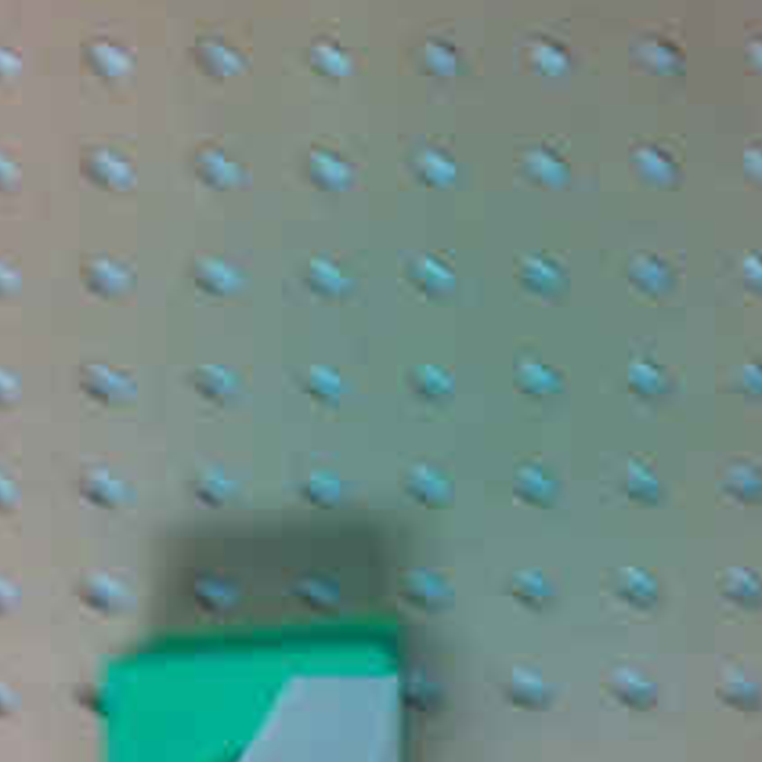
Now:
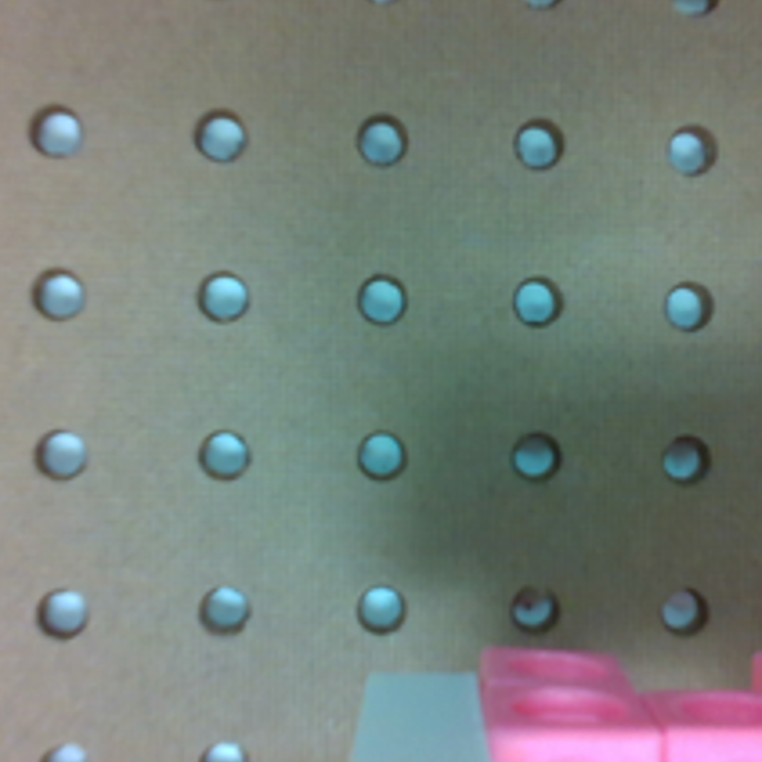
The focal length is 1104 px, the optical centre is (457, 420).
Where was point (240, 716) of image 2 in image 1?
out of view
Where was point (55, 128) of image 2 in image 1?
out of view
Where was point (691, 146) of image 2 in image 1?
out of view
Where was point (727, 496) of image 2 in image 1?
out of view
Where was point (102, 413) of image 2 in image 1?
out of view
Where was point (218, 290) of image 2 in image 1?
out of view
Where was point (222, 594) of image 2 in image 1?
out of view
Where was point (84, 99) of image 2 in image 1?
out of view
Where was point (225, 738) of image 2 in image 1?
out of view
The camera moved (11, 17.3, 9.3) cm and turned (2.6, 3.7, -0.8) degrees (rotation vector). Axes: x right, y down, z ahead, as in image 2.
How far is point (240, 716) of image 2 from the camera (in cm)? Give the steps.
Same point in image 1: out of view, so can't triangulate
Depth by eye ≈ 18.1 cm
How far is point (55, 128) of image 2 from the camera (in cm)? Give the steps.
Same point in image 1: out of view, so can't triangulate
Depth by eye ≈ 17.7 cm
